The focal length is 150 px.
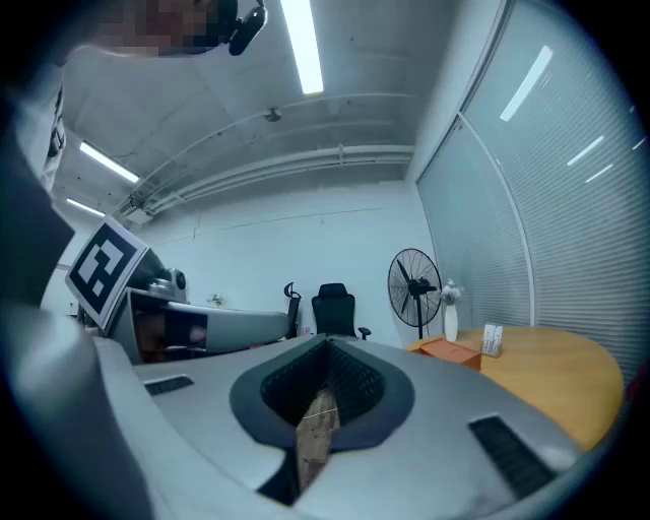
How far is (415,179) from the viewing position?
1.769 meters

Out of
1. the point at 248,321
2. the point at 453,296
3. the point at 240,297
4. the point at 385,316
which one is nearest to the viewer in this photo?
the point at 248,321

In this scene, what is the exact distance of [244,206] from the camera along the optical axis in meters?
2.406

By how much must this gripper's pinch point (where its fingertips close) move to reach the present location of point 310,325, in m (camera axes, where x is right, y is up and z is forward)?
(-0.180, -0.836, 1.787)

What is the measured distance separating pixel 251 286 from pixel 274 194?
1526mm

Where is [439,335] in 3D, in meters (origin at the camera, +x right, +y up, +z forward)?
(0.757, -0.516, 0.804)

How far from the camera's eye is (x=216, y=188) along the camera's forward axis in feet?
6.868

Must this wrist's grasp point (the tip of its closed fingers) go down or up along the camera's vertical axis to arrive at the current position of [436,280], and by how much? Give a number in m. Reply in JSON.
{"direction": "down", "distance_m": 0.139}

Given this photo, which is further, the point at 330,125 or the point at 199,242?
the point at 199,242

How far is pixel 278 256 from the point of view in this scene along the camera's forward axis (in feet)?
6.972

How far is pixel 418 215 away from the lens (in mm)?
1861

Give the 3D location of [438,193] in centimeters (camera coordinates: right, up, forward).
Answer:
(125.9, 71.2, 139.1)

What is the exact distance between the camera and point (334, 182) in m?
2.281

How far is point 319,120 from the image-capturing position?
182.3cm

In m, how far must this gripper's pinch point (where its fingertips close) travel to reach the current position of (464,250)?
1.635

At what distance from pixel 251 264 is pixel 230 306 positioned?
0.736 m

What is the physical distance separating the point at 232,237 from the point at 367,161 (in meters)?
2.389

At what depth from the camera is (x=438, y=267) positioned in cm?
156.2

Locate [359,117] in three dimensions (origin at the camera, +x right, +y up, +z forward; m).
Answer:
(0.497, 2.027, 1.715)

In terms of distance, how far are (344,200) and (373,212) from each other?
1.505 feet

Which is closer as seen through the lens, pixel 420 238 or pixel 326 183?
pixel 420 238

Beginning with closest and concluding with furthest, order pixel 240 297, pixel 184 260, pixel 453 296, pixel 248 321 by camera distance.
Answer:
pixel 248 321 → pixel 453 296 → pixel 240 297 → pixel 184 260

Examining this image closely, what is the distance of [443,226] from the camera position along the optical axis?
1.401m

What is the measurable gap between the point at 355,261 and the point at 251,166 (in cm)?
198.9

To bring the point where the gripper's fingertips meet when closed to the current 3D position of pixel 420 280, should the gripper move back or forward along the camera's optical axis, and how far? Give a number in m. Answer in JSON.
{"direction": "forward", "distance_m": 1.285}

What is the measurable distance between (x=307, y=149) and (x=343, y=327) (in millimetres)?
2723

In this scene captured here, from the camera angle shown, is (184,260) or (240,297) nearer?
(240,297)
